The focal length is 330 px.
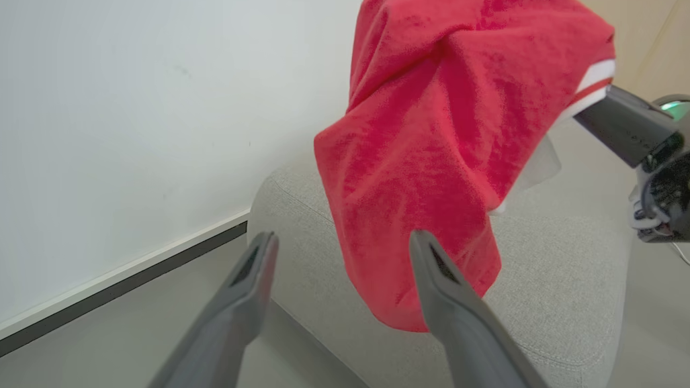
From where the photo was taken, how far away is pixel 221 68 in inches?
25.31

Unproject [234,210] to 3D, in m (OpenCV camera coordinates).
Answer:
(-0.283, 0.042, 0.833)

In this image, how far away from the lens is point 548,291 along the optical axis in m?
0.392

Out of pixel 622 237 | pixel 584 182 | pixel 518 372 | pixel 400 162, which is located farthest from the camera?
pixel 584 182

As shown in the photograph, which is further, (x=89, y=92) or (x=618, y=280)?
(x=89, y=92)

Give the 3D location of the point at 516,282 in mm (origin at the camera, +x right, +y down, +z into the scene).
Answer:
(210, 109, 397)

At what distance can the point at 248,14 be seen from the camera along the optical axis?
25.10 inches

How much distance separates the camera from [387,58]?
6.27 inches

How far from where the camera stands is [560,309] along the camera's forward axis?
377mm

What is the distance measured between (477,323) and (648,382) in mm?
1005

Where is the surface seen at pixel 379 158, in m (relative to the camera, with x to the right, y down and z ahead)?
(0.017, -0.017, 0.163)

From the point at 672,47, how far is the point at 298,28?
1.189 metres

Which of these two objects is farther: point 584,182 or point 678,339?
point 678,339

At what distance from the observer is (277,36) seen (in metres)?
0.710

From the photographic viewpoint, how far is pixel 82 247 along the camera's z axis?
0.576 metres

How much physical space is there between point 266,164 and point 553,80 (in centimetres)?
75.7

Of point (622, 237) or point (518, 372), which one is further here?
point (622, 237)

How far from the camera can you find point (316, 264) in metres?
0.480

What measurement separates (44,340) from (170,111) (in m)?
0.506

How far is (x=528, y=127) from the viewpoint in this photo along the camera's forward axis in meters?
0.150

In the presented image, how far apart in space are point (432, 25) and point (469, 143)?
0.058m

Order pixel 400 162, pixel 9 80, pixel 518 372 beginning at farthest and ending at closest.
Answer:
pixel 9 80 → pixel 400 162 → pixel 518 372

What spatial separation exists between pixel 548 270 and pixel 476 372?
0.424m
